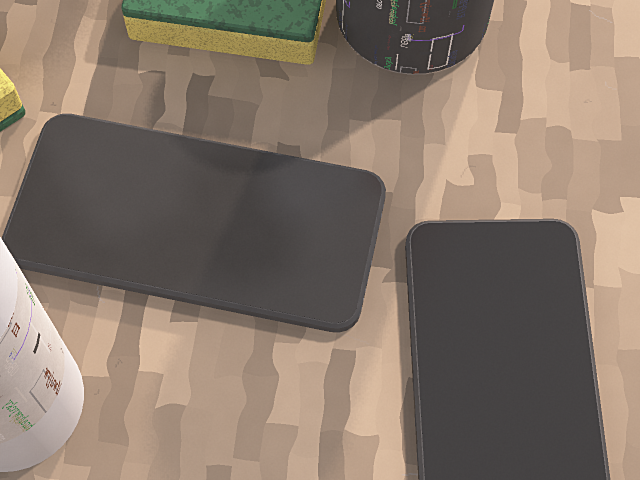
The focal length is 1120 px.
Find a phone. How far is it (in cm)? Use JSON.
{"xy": [198, 221], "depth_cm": 48.8}
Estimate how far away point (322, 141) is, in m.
0.52
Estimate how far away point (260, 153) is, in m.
0.50
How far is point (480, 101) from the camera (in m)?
0.52
